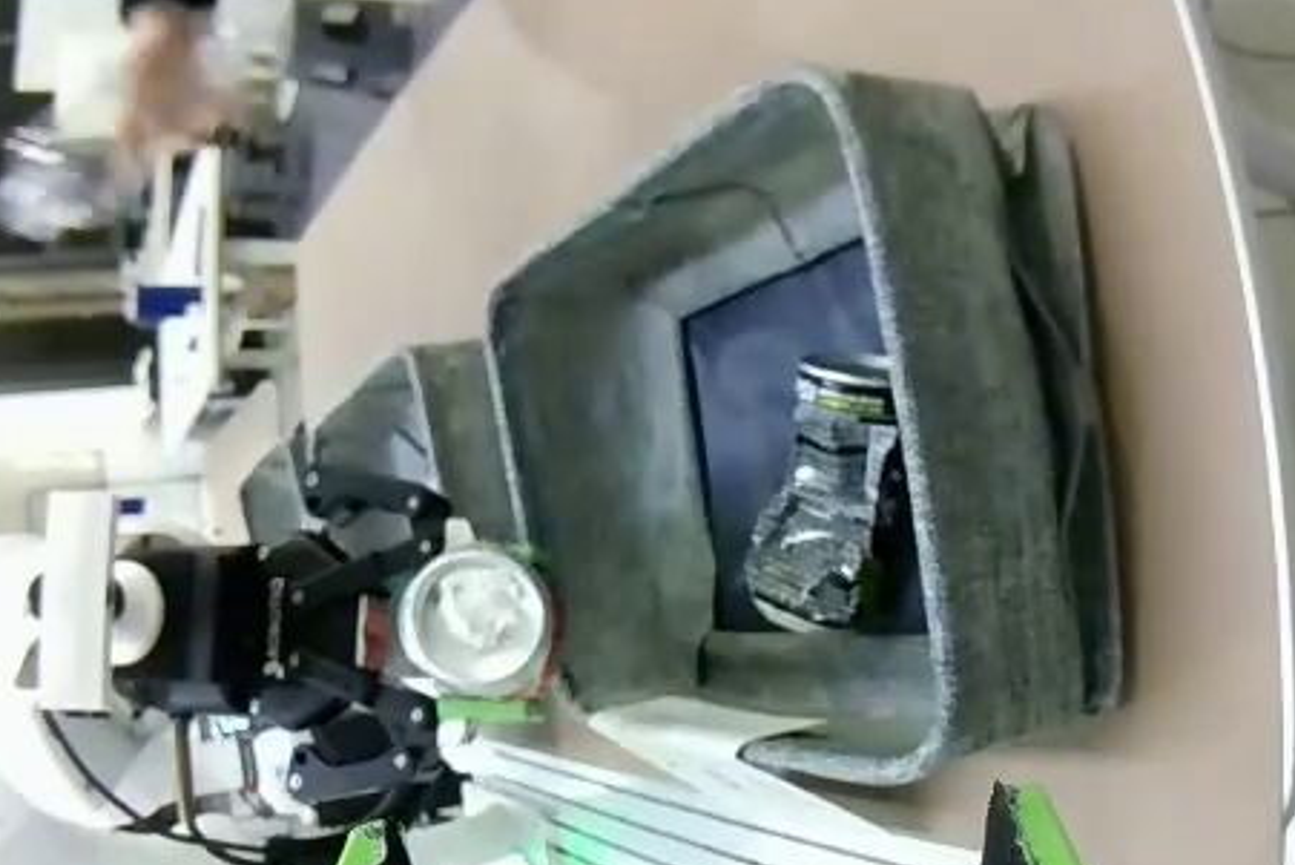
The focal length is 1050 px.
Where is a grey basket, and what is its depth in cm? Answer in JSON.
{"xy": [957, 196], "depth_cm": 29.7}
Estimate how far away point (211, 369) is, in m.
2.035
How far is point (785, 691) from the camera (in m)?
0.491
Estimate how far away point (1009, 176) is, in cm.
33.0
